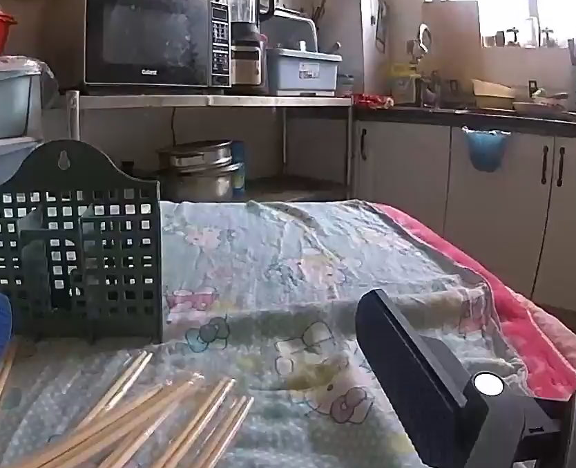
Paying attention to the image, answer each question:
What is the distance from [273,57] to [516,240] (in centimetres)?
107.1

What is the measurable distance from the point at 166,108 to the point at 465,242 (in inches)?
47.34

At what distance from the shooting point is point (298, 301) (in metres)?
0.410

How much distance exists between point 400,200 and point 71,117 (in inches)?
48.86

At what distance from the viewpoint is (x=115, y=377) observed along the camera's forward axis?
27.1cm

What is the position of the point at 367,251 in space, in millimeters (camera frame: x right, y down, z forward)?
(105, 25, 553)

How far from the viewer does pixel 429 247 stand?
553 millimetres

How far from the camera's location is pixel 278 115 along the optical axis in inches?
73.91

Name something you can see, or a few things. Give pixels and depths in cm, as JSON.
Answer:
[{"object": "holder", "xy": [64, 255], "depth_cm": 29.3}]

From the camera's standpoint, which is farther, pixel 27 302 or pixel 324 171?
pixel 324 171

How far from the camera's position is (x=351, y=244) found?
23.12 inches

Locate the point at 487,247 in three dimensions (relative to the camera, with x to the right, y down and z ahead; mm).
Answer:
(741, 68, 1445)

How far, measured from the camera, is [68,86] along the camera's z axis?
0.879 meters

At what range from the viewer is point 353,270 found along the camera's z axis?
19.30 inches

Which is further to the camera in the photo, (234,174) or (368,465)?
(234,174)

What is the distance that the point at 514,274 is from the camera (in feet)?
4.577

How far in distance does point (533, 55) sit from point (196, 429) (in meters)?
2.046

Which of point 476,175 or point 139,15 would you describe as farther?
point 476,175
